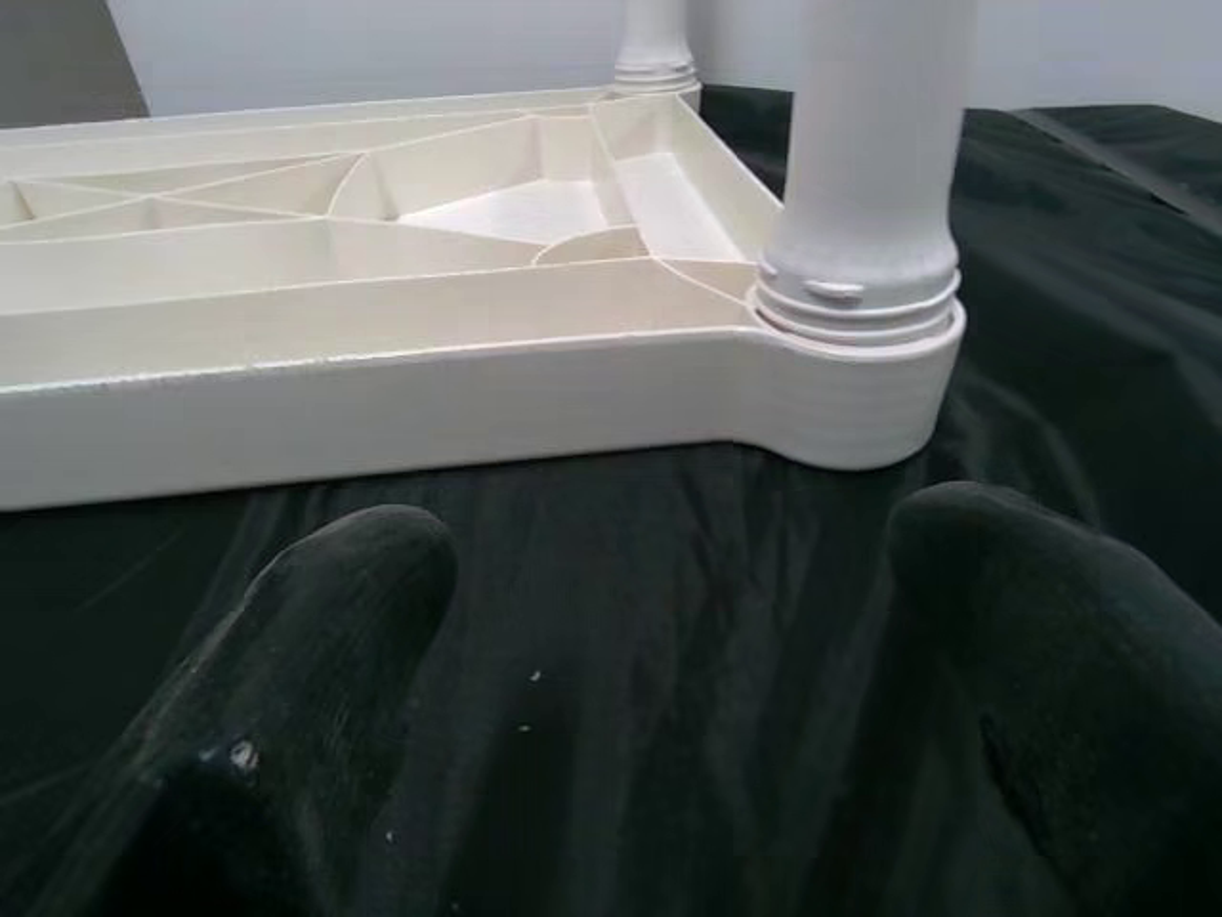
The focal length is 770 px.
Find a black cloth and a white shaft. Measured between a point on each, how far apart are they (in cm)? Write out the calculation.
Black cloth: at (680, 705), depth: about 14.4 cm
White shaft: at (860, 268), depth: about 17.4 cm
Gap in the image plane: about 9.9 cm
Depth gap = 17.4 - 14.4 = 3.0 cm
Total distance = sqrt(gap in the image plane^2 + depth gap^2) = sqrt(9.9^2 + 3.0^2) = 10.3 cm
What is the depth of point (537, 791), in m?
0.13
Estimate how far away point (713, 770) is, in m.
0.13
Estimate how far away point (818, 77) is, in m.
0.16
